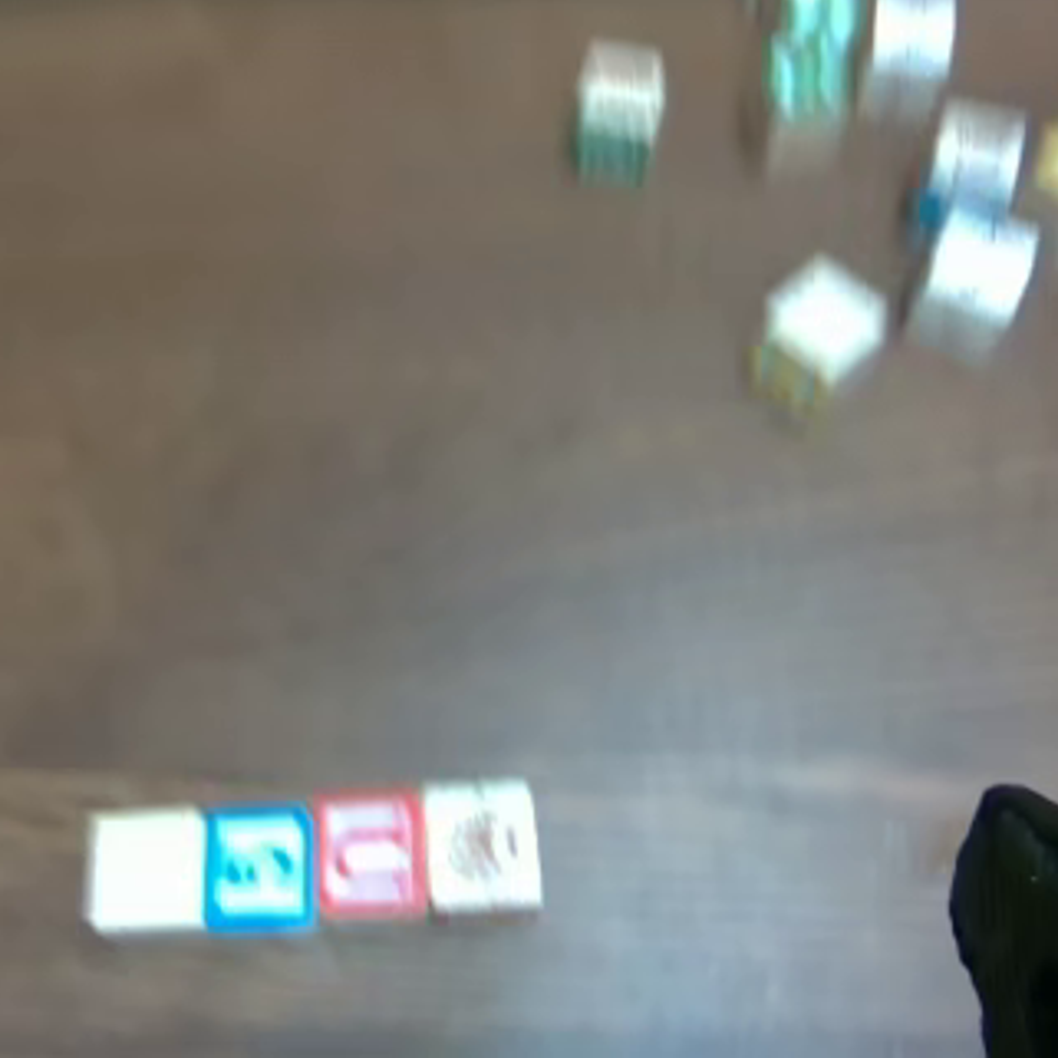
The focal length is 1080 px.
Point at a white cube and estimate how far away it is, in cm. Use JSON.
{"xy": [967, 301], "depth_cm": 37.0}
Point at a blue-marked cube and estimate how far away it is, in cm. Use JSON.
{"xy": [265, 898], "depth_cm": 28.4}
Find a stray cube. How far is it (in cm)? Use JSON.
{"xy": [476, 812], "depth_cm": 29.0}
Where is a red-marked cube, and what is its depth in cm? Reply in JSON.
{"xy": [367, 822], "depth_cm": 29.1}
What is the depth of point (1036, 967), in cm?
8.2
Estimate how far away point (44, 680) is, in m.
0.350
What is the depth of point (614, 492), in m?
0.370
